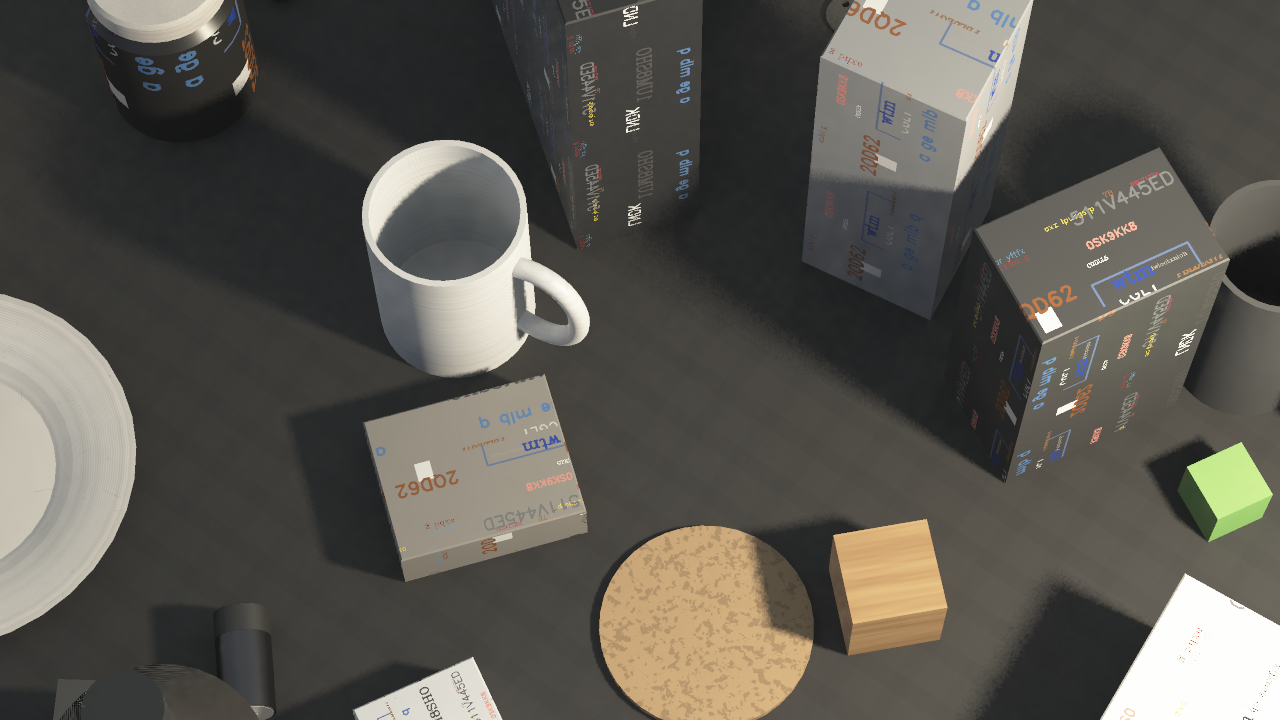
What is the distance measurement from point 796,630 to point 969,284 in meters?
0.183

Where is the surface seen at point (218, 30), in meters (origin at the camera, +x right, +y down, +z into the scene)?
(-0.201, -0.157, 1.473)

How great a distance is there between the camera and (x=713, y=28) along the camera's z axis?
1.577 m

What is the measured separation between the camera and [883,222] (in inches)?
56.81

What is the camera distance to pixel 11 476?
4.832 ft

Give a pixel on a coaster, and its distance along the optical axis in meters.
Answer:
(706, 626), 1.439 meters

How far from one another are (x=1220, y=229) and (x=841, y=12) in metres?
0.252

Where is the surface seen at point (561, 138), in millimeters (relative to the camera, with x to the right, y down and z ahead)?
(-37, -104, 1458)

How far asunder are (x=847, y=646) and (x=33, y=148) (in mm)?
481

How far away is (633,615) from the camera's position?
1.442m

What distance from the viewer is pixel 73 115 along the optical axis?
155.8cm

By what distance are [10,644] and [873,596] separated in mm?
402

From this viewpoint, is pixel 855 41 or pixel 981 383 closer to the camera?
pixel 855 41

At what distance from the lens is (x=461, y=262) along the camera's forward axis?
1.518m

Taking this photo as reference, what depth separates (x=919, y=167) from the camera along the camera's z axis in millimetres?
1380

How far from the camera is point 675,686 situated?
1427mm

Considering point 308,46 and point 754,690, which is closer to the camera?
point 754,690
